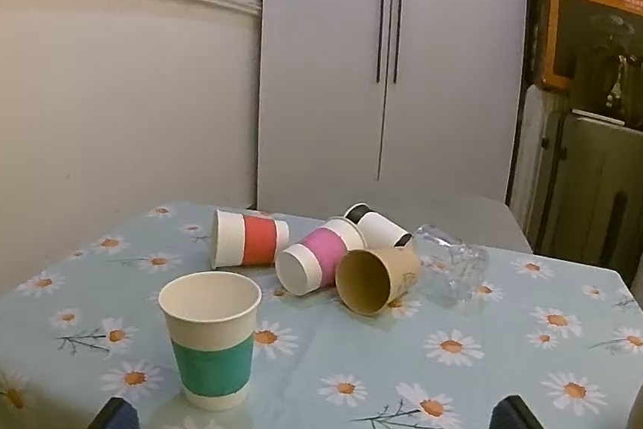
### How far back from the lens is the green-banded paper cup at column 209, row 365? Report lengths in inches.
12.7

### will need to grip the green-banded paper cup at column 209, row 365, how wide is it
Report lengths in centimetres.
6.1

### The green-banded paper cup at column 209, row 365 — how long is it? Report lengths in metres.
0.104

